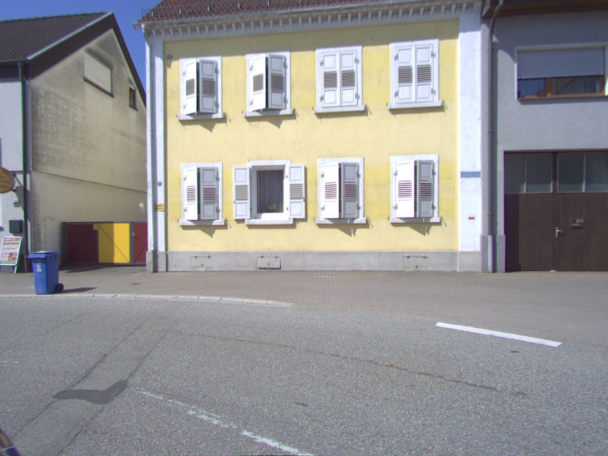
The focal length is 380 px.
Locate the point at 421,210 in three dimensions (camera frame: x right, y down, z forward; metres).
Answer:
(3.16, -0.46, 10.48)

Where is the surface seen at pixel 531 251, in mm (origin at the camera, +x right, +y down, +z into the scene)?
(6098, 622, 10656)

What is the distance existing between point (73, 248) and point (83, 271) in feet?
3.63

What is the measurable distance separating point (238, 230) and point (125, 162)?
9.24 meters

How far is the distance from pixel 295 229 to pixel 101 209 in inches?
362

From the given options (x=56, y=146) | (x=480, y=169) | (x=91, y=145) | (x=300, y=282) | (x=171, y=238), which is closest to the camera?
(x=300, y=282)

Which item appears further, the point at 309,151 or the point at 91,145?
the point at 91,145

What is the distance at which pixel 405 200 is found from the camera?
10548 millimetres

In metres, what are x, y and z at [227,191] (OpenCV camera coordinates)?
(-2.28, -1.05, 11.08)

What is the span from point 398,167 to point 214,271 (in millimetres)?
5990

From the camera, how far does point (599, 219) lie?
34.9 feet

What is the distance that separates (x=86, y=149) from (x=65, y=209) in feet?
8.54

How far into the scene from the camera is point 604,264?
10.6 m

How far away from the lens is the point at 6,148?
37.3ft

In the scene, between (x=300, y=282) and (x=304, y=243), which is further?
(x=304, y=243)

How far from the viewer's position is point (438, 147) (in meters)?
10.7

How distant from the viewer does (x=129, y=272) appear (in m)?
11.8

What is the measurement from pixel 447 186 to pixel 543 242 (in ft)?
9.55

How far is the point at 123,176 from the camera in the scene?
1683 cm

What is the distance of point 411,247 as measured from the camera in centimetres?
1068

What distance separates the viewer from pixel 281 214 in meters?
11.5

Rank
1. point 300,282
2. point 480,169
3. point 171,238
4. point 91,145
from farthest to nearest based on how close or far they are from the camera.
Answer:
1. point 91,145
2. point 171,238
3. point 480,169
4. point 300,282

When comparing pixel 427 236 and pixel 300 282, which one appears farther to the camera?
pixel 427 236
